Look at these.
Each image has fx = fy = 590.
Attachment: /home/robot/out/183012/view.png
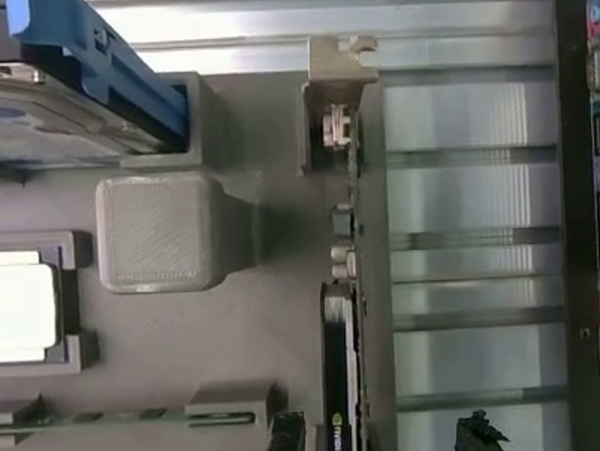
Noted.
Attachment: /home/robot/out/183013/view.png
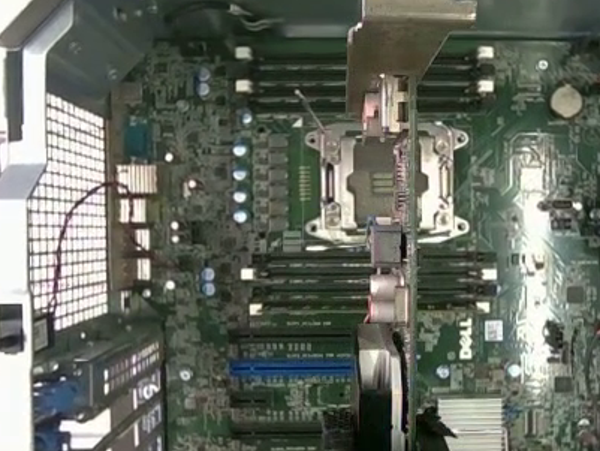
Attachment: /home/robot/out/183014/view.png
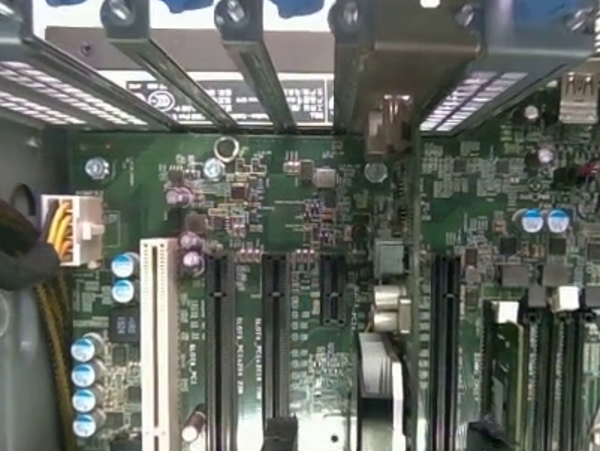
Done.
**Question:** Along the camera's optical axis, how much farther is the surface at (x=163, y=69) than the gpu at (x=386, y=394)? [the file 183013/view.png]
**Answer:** 25.2cm.

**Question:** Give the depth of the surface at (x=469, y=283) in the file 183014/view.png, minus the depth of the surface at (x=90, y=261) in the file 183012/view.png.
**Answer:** -7.5cm.

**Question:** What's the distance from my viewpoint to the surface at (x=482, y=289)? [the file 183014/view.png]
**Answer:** 21.1cm.

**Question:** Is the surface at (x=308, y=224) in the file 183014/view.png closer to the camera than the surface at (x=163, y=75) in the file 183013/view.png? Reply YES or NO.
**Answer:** YES.

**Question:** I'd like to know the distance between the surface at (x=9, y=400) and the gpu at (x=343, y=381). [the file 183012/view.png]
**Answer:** 17.1cm.

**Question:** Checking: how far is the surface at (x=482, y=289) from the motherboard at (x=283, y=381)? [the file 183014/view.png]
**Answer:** 8.0cm.

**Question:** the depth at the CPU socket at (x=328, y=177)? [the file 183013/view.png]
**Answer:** 37.0cm.

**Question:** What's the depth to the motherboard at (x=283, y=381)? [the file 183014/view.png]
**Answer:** 21.5cm.

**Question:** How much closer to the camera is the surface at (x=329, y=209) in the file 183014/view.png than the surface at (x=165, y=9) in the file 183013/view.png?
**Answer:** 11.5cm.

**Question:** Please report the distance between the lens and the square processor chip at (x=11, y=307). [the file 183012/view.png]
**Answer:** 27.3cm.

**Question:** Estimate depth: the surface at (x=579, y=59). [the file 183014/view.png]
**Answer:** 10.6cm.

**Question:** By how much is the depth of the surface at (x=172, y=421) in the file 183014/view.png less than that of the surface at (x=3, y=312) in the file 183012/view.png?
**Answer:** 6.4cm.

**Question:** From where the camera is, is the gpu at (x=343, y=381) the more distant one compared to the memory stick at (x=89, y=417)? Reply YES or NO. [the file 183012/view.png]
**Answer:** NO.

